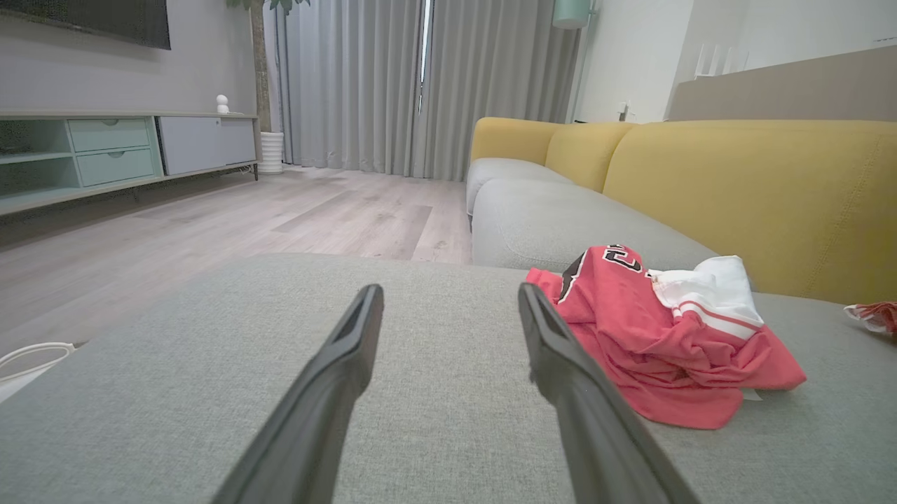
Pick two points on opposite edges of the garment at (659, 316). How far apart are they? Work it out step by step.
True size ≈ 16.5 cm
Edge pixels: (620, 246), (721, 426)
Size in the image = √((721 − 620)² + (426 − 246)²) = 206 px
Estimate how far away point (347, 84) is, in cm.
340.4
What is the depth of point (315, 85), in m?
3.41
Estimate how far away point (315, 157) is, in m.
3.66
